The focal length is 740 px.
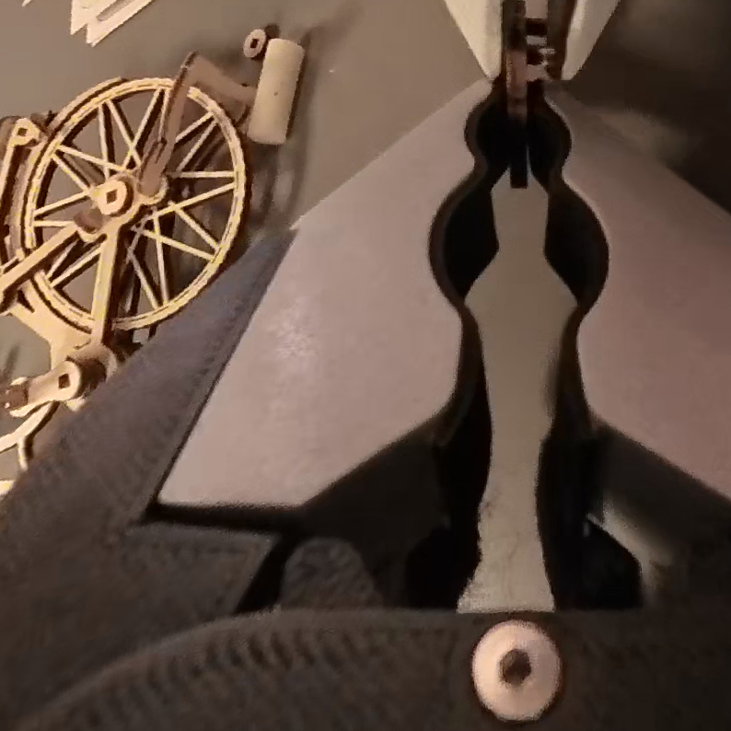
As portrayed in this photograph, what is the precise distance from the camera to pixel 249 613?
6.8 cm

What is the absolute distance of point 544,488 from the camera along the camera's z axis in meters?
0.143

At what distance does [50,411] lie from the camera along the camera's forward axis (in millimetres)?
215

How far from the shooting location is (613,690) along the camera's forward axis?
2.14 inches

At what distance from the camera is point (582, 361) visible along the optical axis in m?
0.077

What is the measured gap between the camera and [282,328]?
0.285 feet

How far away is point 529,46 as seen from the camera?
0.115 m
